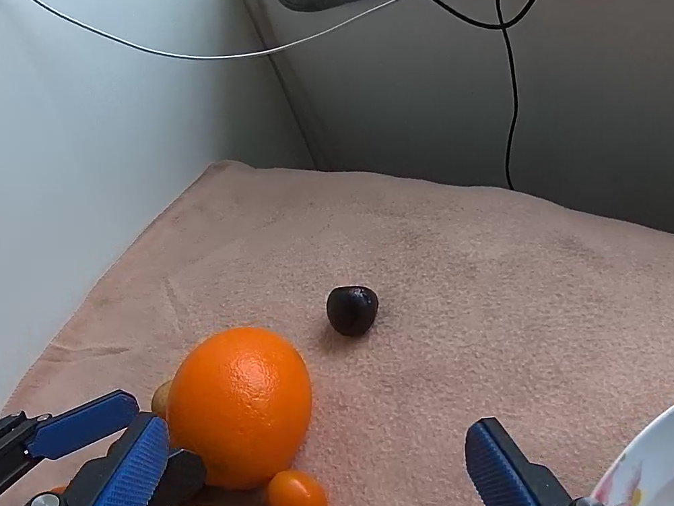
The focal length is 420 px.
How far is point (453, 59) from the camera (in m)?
0.305
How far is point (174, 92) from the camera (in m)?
0.340
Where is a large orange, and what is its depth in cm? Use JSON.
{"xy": [238, 406], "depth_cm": 15.7}
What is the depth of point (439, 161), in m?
0.406
